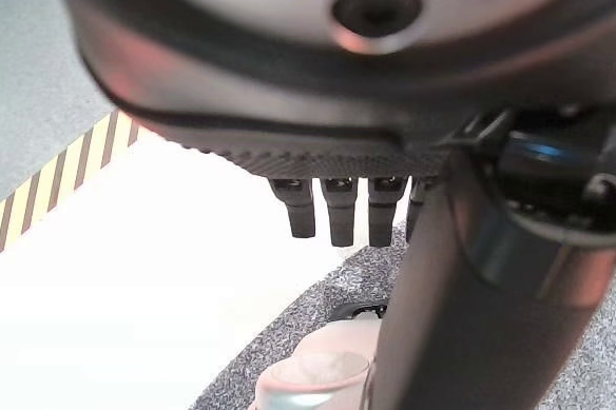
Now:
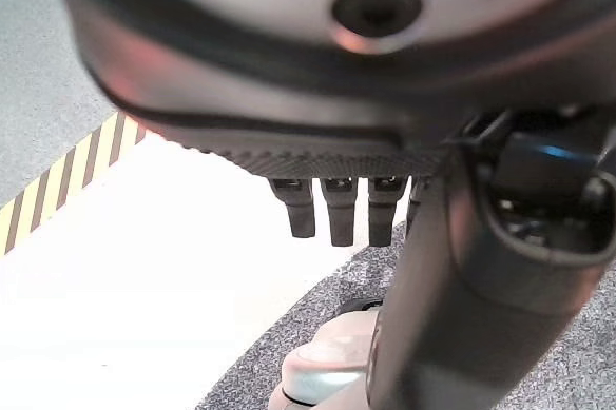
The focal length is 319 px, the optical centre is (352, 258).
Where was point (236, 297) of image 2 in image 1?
[229, 301]
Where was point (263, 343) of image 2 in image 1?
[254, 346]
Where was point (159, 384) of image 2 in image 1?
[151, 387]
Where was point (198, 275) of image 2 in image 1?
[191, 279]
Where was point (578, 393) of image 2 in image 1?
[563, 396]
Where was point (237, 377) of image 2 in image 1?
[229, 381]
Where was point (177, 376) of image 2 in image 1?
[169, 379]
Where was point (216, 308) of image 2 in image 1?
[209, 311]
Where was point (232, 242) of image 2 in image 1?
[225, 246]
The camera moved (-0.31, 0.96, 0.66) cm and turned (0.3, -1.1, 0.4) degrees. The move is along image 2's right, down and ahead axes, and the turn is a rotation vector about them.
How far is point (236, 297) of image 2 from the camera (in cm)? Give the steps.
Same point in image 1: (229, 301)
Lens distortion: small
With the camera's turn undone = (229, 301) rotated by (-0.3, 1.1, -0.4) degrees = (236, 303)
Disparity in y = 303 - 297 = 6 px, too small to triangulate
Depth ≈ 49.7 cm
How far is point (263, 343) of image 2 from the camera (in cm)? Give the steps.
Same point in image 1: (254, 346)
Lens distortion: small
With the camera's turn undone = (254, 346) rotated by (-0.3, 1.1, -0.4) degrees = (261, 348)
Disparity in y = 348 - 343 = 5 px, too small to triangulate
Depth ≈ 48.5 cm
